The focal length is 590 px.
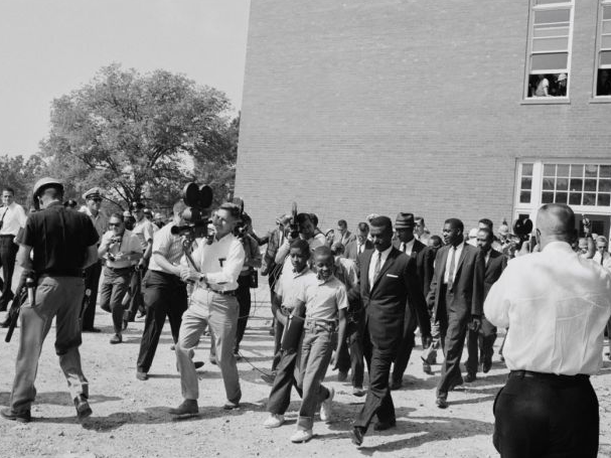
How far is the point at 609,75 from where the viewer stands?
15.1 meters

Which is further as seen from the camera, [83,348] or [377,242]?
[83,348]

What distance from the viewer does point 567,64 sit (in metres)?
15.4

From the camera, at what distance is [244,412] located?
19.8ft

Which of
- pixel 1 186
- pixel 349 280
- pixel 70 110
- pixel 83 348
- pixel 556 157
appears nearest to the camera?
pixel 349 280

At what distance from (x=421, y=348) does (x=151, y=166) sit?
1775 inches

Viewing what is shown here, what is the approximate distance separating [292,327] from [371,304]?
0.82 meters

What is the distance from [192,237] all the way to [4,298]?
6.38 metres

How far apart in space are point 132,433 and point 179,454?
2.13ft

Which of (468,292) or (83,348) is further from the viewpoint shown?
(83,348)

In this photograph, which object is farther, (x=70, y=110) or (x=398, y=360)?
(x=70, y=110)

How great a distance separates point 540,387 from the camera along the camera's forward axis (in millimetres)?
3147

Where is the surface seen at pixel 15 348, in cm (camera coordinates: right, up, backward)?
(-396, -164, -815)

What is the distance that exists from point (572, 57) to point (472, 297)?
11.0m

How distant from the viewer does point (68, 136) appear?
50.3m

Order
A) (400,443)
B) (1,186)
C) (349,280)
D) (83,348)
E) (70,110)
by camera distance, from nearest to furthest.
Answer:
(400,443) < (349,280) < (83,348) < (70,110) < (1,186)

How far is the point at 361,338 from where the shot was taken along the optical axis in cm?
679

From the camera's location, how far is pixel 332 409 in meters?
6.19

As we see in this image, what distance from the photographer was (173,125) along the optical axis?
50.9m

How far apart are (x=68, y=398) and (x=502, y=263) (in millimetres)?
5850

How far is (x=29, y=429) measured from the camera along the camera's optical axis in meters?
5.24

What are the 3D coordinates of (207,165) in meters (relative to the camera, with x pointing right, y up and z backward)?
(-9.30, 6.04, -56.65)

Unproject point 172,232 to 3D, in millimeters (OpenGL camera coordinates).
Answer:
(-1279, -29, -5730)
